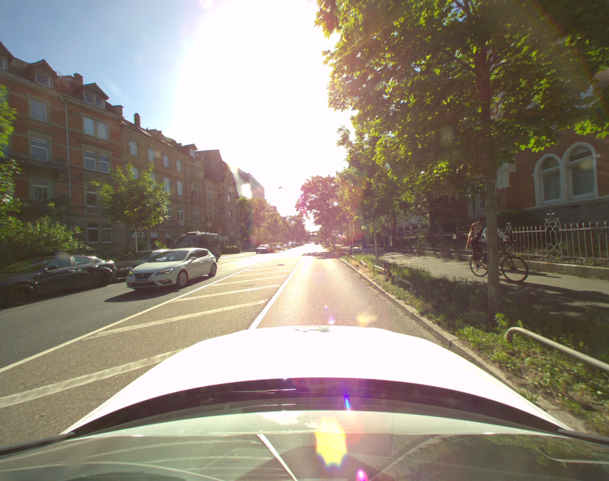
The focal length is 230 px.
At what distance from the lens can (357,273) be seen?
1017 cm

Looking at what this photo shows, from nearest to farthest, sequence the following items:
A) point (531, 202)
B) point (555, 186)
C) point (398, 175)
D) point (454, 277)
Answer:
point (398, 175)
point (454, 277)
point (555, 186)
point (531, 202)

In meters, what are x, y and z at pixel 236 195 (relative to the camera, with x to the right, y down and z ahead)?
(-17.64, -10.66, 55.84)

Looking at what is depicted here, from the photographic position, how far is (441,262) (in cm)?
1055

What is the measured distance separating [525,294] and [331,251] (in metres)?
25.4

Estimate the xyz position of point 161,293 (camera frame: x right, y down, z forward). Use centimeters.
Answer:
(-457, 165, 705)

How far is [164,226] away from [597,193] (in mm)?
39351

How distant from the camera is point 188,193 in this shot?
118 ft

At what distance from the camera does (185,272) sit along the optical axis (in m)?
8.63

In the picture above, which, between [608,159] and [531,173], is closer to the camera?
[608,159]

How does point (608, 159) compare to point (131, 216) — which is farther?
point (131, 216)

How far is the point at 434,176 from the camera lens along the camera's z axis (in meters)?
4.81

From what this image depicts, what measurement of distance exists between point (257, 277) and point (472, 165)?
26.2 ft

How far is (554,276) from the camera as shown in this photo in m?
6.09

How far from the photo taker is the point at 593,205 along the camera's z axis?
10.5 m

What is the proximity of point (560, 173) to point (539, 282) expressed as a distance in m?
10.6

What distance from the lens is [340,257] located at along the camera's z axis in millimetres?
17777

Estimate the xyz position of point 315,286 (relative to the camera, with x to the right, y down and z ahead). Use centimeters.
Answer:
(23, 151, 737)

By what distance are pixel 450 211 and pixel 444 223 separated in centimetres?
138

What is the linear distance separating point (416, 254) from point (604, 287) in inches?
425

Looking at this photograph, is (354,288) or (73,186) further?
(73,186)

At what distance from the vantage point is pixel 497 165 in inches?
159

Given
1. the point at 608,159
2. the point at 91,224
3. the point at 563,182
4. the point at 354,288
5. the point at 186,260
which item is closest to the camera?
the point at 354,288
